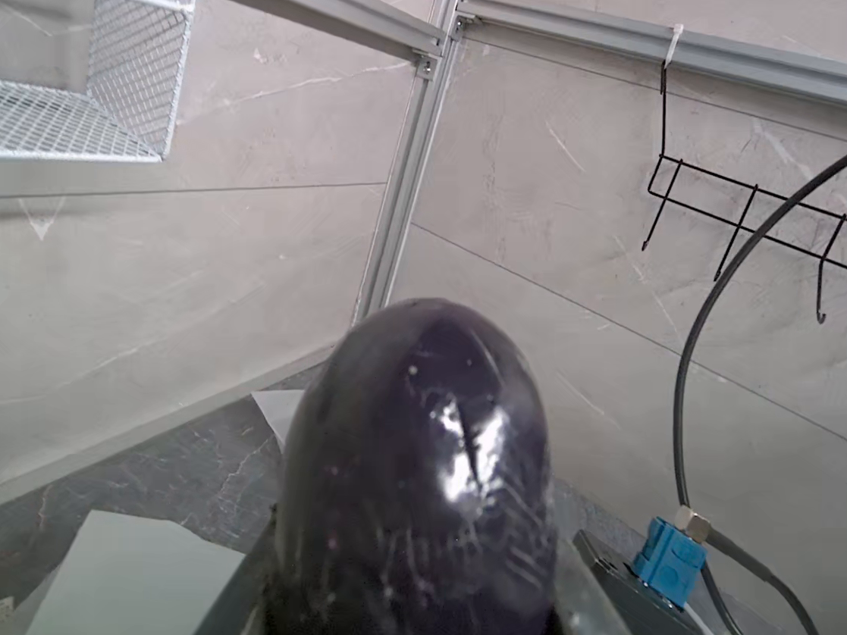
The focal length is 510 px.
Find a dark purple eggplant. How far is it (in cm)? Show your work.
Pixel: (413, 492)
Opposite edges: (273, 509), (556, 532)
Span in pixels = √((556 − 273)² + (532 − 509)²) = 284 px
Physical span ≈ 3.8 cm
Depth = focal length × physical span ÷ span in pixels = 510 × 3.8 ÷ 284 = 6.8 cm
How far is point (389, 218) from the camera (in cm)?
75.2
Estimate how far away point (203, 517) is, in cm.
43.4
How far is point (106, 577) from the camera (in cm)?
29.1
